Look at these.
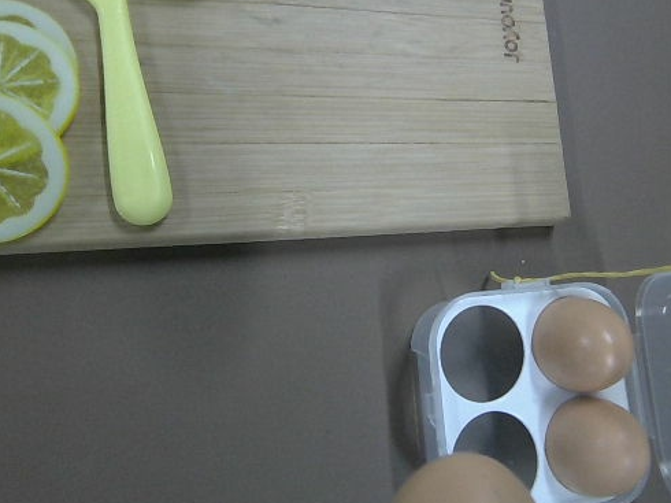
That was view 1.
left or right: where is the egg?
Right.
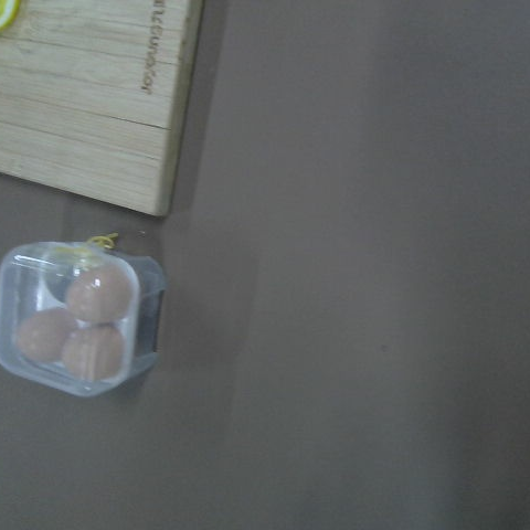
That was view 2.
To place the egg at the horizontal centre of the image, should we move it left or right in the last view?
Right.
